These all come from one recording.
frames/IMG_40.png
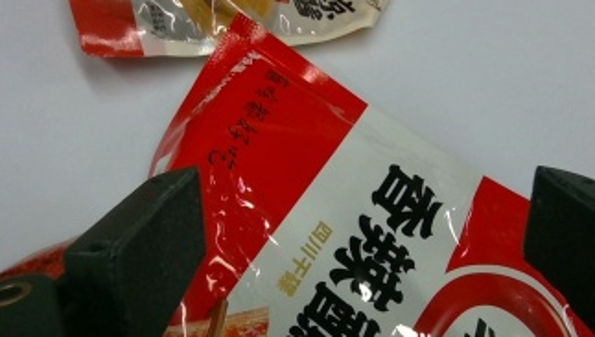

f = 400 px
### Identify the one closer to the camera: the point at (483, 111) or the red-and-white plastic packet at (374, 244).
the red-and-white plastic packet at (374, 244)

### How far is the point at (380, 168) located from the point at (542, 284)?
7.3cm

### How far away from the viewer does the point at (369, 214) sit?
14.0cm

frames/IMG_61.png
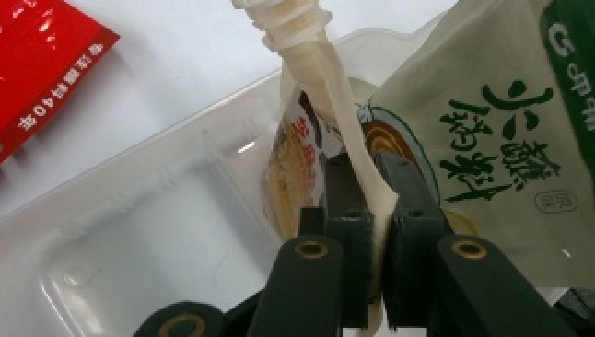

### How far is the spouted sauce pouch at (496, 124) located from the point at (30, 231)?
22.4cm

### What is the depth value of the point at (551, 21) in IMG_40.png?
23.7cm

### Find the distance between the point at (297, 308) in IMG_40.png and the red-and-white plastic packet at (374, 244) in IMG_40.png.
3.5cm

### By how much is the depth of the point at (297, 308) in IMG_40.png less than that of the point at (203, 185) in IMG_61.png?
10.6cm

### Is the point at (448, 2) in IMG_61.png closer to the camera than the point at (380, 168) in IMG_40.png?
no

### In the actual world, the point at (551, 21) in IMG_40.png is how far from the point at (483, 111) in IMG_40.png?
10.8cm

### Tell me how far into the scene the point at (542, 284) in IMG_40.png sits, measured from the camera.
14.0cm

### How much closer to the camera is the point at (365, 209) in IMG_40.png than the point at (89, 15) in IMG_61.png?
8.7cm

